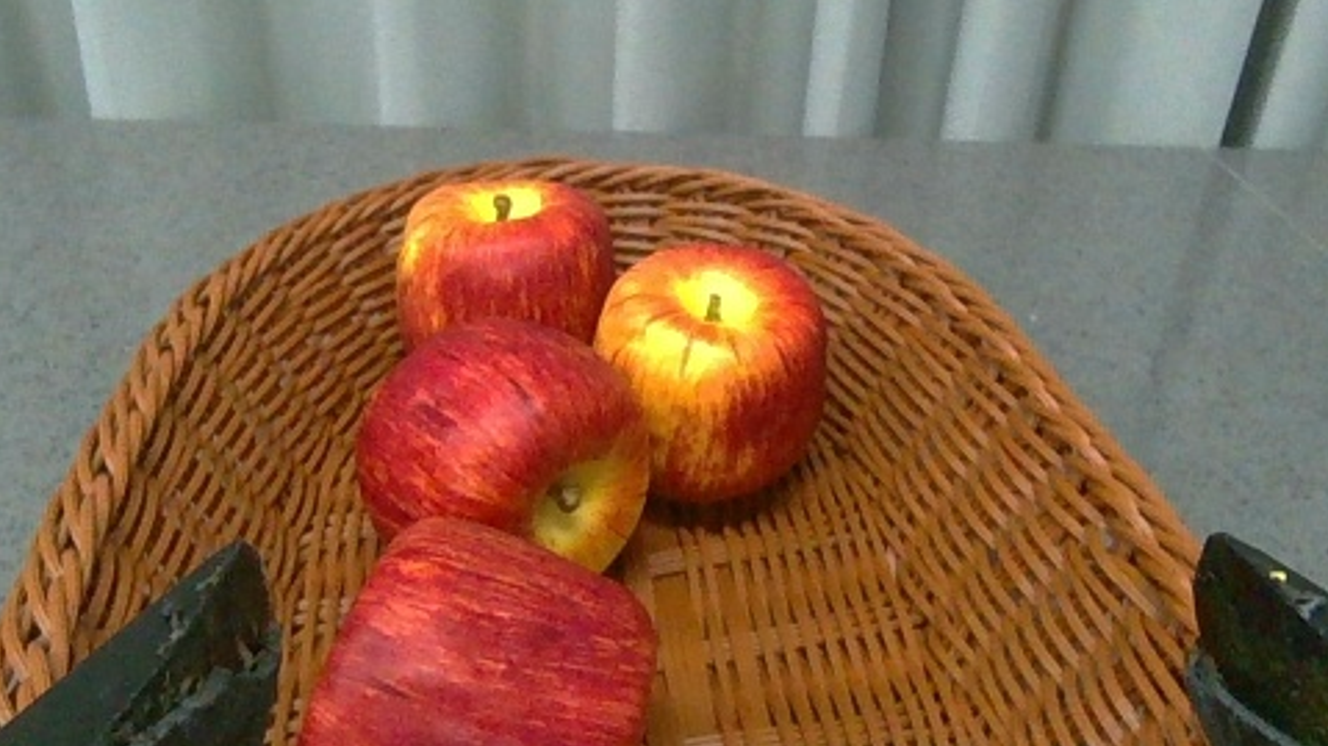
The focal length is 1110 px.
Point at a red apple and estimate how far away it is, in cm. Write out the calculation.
Pixel: (713, 331)
Edge pixels: (676, 246), (769, 481)
Size in pixels = sqrt((769 - 676)**2 + (481 - 246)**2) = 253 px
Physical size ~ 7.2 cm
Distance = focal length * physical size / size in pixels = 1110 * 7.2 / 253 = 31.6 cm
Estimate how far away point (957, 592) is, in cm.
28.0
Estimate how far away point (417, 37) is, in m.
0.603
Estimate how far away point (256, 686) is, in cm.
9.3
